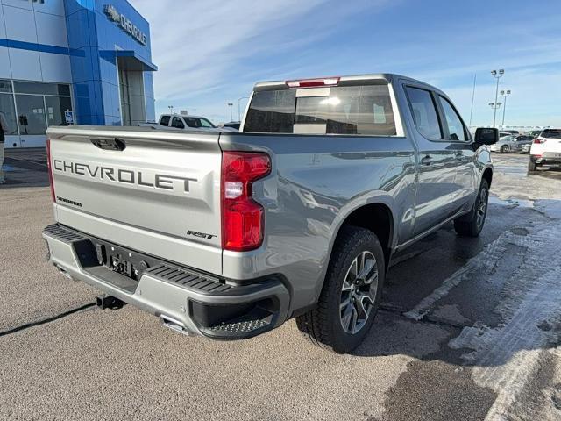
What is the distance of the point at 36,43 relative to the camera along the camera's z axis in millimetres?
23781

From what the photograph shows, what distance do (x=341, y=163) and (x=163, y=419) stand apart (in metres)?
1.82

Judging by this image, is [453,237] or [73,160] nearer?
[73,160]

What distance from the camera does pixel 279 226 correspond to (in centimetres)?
221

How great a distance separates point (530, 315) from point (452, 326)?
2.59ft

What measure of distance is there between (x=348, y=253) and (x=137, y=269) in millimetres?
1351

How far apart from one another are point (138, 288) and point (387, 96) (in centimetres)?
262

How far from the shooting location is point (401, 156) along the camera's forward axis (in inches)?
132

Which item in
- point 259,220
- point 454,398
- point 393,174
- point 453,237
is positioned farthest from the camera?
point 453,237

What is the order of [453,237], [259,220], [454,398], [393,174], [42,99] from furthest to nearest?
[42,99], [453,237], [393,174], [454,398], [259,220]

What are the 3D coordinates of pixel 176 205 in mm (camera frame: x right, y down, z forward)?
(-563, -26, 2262)

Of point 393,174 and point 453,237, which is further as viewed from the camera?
point 453,237

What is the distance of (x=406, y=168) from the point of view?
3.45 m

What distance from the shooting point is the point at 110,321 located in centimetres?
342

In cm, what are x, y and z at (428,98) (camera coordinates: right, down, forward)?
(153, -116, 433)

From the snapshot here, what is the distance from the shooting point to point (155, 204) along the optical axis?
7.77ft

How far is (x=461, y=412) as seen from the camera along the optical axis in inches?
94.9

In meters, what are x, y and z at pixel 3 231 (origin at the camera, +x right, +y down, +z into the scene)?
(-4.03, 0.31, 6.07)

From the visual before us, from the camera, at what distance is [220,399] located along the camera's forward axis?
8.24 feet

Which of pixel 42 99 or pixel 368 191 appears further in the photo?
pixel 42 99

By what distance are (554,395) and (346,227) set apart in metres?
1.62

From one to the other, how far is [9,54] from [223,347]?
85.8 feet

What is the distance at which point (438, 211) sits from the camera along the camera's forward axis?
4402mm
